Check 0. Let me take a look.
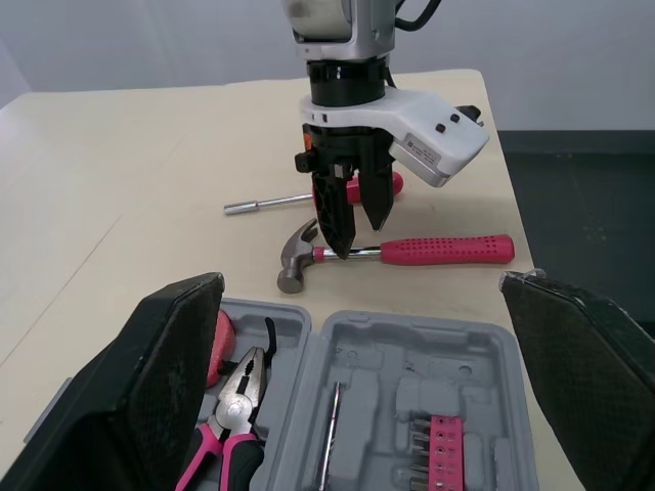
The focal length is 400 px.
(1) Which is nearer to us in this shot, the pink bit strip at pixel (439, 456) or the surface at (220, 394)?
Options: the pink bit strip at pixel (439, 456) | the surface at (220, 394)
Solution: the pink bit strip at pixel (439, 456)
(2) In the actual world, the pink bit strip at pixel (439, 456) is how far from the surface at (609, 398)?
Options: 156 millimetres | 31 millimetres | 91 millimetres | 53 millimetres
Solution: 156 millimetres
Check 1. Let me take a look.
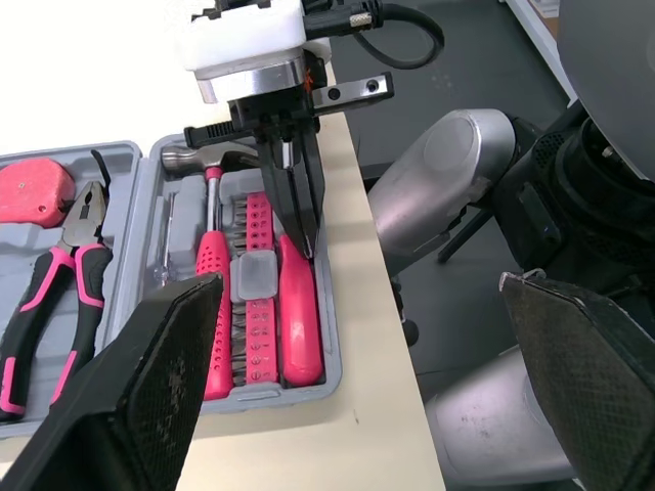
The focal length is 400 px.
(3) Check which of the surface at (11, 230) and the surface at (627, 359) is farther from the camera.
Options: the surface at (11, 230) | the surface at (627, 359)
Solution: the surface at (11, 230)
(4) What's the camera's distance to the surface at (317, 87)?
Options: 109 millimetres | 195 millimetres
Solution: 195 millimetres
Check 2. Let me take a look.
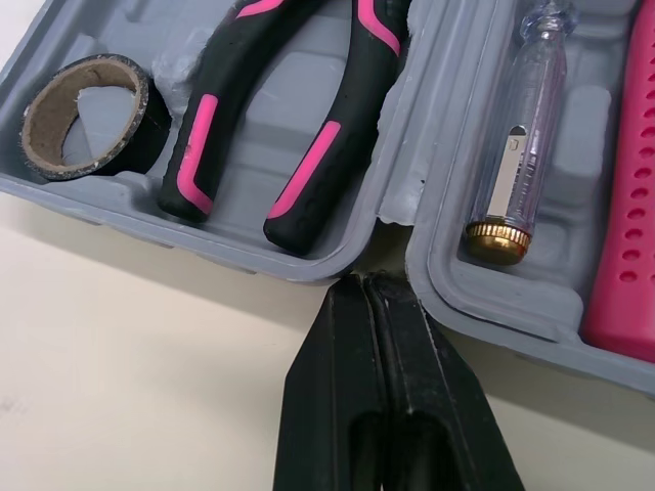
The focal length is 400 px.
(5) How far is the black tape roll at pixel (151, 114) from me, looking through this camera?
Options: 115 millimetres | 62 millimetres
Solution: 115 millimetres
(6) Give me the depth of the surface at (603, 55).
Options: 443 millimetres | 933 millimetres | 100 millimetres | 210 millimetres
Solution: 100 millimetres
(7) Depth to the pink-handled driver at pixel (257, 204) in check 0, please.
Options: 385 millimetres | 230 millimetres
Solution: 385 millimetres
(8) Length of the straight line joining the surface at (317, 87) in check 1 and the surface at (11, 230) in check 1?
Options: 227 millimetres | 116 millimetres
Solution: 227 millimetres
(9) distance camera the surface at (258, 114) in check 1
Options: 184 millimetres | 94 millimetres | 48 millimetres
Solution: 184 millimetres
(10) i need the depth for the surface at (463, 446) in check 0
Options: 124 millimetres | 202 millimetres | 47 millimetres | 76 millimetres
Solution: 202 millimetres
